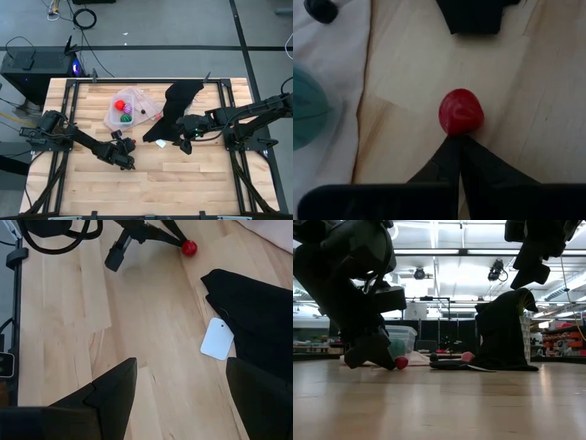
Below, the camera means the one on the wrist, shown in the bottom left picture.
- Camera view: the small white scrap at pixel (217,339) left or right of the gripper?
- I'm going with right.
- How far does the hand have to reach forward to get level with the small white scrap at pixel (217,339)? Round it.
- Something like 15 centimeters.
